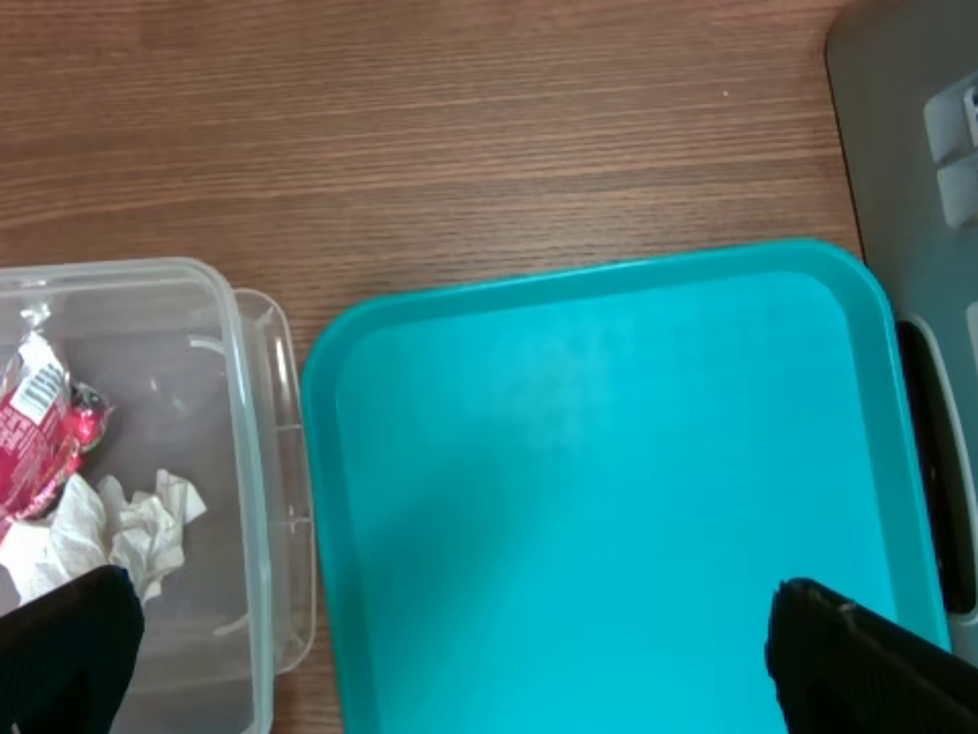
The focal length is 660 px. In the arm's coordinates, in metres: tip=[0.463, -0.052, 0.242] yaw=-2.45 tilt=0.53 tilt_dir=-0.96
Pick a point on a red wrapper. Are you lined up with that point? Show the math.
Red wrapper: at (3, 461)
Spot straight below the gripper: (429, 469)
Offset right in the image ≈ -0.194 m
Offset up in the image ≈ 0.004 m
Image right, in the arm's axes = (cos(yaw), sin(yaw)) = (cos(-2.45), sin(-2.45)) = (-0.770, -0.638)
Image up, in the arm's axes = (-sin(yaw), cos(yaw)) = (0.638, -0.770)
Move = offset right × image right + offset up × image up = -0.194 × (-0.770, -0.638) + 0.004 × (0.638, -0.770) = (0.152, 0.121) m
New position = tip + move = (0.463, -0.052) + (0.152, 0.121) = (0.615, 0.069) m
Length of the move = √(0.152² + 0.121²) = 0.194 m
Lined up (within 0.02 m)? 0.194 ≥ 0.02, so no
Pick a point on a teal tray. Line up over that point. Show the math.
Teal tray: at (610, 437)
Spot straight below the gripper: (429, 469)
Offset right in the image ≈ 0.093 m
Offset up in the image ≈ 0.017 m
Image right, in the arm's axes = (cos(yaw), sin(yaw)) = (cos(-2.45), sin(-2.45)) = (-0.770, -0.638)
Image up, in the arm's axes = (-sin(yaw), cos(yaw)) = (0.638, -0.770)
Move = offset right × image right + offset up × image up = 0.093 × (-0.770, -0.638) + 0.017 × (0.638, -0.770) = (-0.061, -0.072) m
New position = tip + move = (0.463, -0.052) + (-0.061, -0.072) = (0.402, -0.124) m
Length of the move = √((-0.061)² + (-0.072)²) = 0.094 m
Lined up before the move (within 0.02 m)? 0.094 ≥ 0.02, so no
